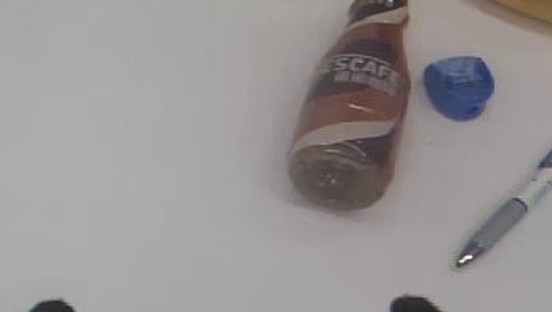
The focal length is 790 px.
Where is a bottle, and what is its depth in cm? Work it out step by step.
Pixel: (342, 153)
Edges: (314, 77), (407, 103)
Apparent size = sqrt((407 - 314)^2 + (103 - 77)^2) = 97 px
Physical size ≈ 5.3 cm
Distance = focal length * physical size / apparent size = 790 * 5.3 / 97 = 43.2 cm
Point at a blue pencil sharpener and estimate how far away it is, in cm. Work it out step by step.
Pixel: (461, 84)
Edges: (431, 98), (492, 77)
Apparent size = sqrt((492 - 431)^2 + (98 - 77)^2) = 65 px
Physical size ≈ 3.8 cm
Distance = focal length * physical size / apparent size = 790 * 3.8 / 65 = 46.2 cm
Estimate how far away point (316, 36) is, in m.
0.53
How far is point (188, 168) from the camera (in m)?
0.46
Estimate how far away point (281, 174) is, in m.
0.46
